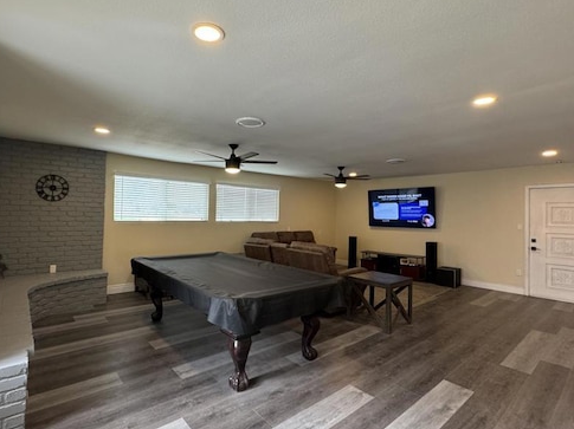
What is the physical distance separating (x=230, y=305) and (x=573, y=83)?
292cm

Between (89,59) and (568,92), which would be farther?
(568,92)

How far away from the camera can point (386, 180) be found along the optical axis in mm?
7929

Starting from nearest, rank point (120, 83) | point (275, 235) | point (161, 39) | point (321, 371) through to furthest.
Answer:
point (161, 39), point (120, 83), point (321, 371), point (275, 235)

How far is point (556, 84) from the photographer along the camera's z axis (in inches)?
89.6

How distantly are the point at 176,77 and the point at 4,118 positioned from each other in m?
2.49

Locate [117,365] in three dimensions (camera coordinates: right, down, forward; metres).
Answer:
(-1.56, 1.39, 2.80)

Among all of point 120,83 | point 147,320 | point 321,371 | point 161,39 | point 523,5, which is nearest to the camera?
point 523,5

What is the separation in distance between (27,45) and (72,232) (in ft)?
12.2

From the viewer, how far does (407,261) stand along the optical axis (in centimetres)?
710

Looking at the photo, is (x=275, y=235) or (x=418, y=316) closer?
(x=418, y=316)

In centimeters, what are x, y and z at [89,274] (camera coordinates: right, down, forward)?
(-295, 90, 450)

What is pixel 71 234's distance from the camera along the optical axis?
4.71 m

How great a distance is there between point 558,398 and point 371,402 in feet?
4.94

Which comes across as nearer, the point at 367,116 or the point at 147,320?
the point at 367,116

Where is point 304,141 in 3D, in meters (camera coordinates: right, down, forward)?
(0.22, -0.95, 4.02)

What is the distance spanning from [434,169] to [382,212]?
5.90 ft

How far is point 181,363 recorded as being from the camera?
9.55ft

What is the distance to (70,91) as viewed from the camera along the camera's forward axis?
2436 millimetres

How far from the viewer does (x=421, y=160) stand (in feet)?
17.4

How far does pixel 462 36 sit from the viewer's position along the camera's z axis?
167cm

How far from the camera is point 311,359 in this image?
308 cm

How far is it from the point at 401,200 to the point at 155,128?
5843 mm
